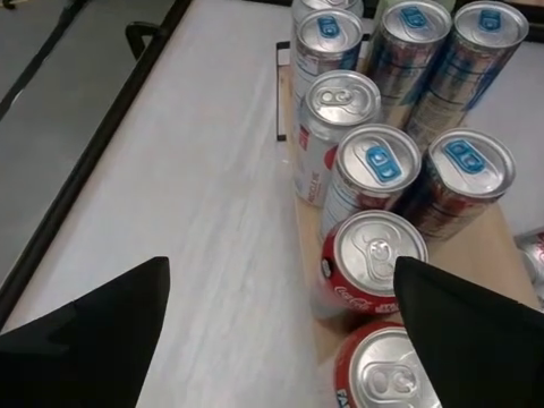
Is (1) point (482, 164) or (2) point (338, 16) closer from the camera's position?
(1) point (482, 164)

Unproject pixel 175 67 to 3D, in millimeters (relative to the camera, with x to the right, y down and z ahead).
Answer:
(-178, -250, 661)

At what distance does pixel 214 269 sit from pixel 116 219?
0.170 m

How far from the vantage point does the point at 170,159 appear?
572 mm

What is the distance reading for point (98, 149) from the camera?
576mm

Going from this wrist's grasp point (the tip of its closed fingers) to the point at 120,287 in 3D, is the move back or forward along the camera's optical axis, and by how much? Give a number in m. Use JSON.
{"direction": "back", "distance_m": 0.029}

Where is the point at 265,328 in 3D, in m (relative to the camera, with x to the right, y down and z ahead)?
(-0.009, 0.156, 0.459)

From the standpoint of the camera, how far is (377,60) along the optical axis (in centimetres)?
31.6

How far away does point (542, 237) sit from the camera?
451 millimetres

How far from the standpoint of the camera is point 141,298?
3.26 inches

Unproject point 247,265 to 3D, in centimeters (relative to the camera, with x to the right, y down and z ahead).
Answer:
(-3.4, 8.4, 49.5)

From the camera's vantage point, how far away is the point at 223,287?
0.482 metres

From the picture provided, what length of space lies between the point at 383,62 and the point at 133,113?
17.74 inches

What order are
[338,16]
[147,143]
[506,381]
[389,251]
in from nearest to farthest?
[506,381]
[389,251]
[338,16]
[147,143]

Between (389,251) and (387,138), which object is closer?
(389,251)

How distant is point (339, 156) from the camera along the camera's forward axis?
0.785 feet

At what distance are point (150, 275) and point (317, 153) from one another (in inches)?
8.60

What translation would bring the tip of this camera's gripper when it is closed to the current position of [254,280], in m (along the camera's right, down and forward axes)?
(-0.026, 0.081, 0.376)

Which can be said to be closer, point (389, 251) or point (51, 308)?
point (389, 251)

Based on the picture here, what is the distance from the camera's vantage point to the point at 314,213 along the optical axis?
1.204 ft

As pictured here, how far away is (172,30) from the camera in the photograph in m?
0.704

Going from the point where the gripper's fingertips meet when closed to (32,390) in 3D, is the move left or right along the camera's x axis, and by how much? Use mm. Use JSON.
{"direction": "left", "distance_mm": 35}

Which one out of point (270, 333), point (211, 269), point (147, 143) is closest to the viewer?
point (270, 333)

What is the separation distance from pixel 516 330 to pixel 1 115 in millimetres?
2190

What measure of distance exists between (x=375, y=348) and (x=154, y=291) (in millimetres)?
148

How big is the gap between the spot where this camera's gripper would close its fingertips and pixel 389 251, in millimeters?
131
